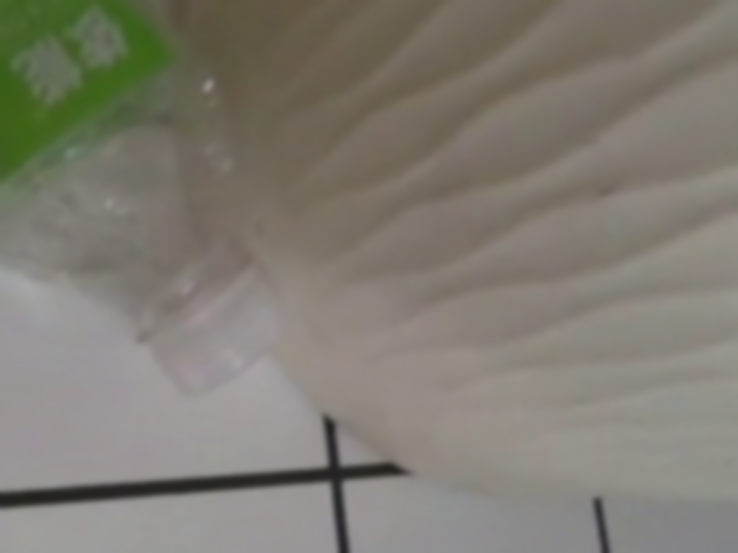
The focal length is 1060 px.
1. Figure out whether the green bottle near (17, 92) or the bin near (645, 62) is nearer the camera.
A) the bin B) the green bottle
A
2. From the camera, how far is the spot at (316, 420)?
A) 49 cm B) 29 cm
B
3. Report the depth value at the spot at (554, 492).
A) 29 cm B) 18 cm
A
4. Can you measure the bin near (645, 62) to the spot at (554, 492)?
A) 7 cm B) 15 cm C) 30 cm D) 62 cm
B
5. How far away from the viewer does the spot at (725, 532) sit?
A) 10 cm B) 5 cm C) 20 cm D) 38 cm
D
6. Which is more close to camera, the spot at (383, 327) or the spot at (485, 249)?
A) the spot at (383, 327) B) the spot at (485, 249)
B
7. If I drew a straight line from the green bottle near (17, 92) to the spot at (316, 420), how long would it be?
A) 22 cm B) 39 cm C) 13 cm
C
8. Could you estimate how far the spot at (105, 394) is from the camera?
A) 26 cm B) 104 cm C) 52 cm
A
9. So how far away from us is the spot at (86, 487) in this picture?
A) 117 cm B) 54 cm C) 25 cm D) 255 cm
C
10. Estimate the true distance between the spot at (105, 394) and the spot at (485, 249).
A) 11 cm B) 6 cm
A
